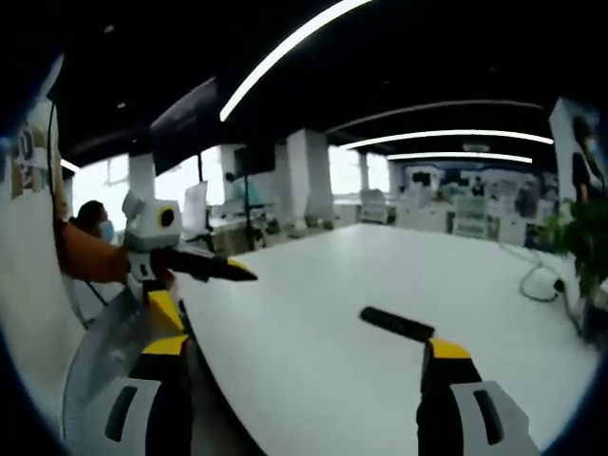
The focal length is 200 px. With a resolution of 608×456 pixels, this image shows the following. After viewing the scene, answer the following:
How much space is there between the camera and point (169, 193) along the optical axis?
294.8 cm

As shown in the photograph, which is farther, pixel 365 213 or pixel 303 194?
pixel 303 194

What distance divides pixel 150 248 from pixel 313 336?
11.59 inches

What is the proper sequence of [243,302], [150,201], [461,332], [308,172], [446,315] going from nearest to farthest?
[150,201] < [461,332] < [446,315] < [243,302] < [308,172]

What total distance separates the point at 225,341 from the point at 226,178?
11.596ft

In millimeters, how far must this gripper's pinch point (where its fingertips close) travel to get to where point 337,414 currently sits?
159

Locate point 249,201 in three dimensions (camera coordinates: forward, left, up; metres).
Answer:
(2.001, 0.578, 0.423)

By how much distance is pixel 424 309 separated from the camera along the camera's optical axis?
14.18 inches

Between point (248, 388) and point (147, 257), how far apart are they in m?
0.215

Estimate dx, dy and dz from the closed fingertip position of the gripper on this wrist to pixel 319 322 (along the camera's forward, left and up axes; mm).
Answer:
(245, -17, -101)

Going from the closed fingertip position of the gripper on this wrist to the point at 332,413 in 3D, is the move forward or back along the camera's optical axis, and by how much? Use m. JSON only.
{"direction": "forward", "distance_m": 0.048}

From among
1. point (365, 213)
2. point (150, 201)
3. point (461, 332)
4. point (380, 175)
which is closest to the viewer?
point (150, 201)

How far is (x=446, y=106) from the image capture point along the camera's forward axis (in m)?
2.292

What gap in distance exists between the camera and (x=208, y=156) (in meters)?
3.348

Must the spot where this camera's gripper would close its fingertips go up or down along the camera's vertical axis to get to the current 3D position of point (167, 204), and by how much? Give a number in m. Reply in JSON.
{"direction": "up", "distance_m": 0.103}

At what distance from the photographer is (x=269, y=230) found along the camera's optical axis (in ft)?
8.150

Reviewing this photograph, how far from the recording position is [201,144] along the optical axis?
29.07 inches

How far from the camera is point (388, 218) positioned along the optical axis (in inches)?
117.73

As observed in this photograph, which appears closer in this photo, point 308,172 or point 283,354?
point 283,354

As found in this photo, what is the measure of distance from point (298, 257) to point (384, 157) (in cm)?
486.0

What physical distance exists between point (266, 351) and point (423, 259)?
1.957 ft

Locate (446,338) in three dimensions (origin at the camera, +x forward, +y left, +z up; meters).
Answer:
(0.259, -0.249, -0.169)

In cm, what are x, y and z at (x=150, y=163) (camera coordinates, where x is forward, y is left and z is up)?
(268.2, 284.2, 145.2)

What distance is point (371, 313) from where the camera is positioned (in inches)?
14.20

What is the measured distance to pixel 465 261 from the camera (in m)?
0.554

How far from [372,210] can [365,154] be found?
2454mm

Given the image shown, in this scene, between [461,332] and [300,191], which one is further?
[300,191]
